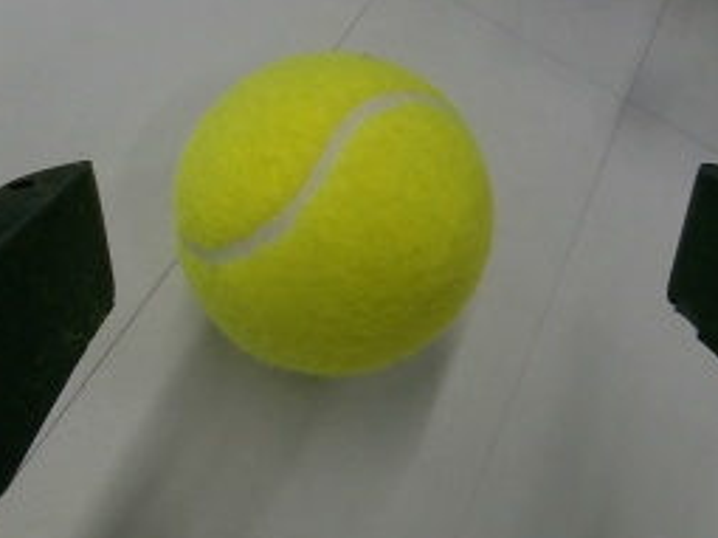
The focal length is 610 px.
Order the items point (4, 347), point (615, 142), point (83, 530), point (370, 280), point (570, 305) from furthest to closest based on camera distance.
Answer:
1. point (615, 142)
2. point (570, 305)
3. point (83, 530)
4. point (370, 280)
5. point (4, 347)

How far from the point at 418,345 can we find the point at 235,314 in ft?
0.116

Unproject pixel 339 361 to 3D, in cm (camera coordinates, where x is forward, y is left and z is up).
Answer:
(11.6, 0.4, -1.7)

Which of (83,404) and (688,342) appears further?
(688,342)

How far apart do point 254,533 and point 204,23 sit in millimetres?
142

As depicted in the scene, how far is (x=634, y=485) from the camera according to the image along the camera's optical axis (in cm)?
16.1

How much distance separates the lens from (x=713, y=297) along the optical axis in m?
0.085

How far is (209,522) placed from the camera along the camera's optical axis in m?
0.135

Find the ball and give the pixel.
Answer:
(336, 209)

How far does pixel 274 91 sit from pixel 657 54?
7.02 inches

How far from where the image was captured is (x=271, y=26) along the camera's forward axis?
18.7 centimetres

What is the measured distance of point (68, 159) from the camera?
0.156 metres

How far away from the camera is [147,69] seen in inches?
6.74

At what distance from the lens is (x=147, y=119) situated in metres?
0.166

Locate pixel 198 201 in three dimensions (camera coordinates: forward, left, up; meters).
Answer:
(0.109, 0.029, 0.012)

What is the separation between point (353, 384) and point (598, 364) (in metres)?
0.070

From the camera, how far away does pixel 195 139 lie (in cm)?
11.5

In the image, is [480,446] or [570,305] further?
[570,305]
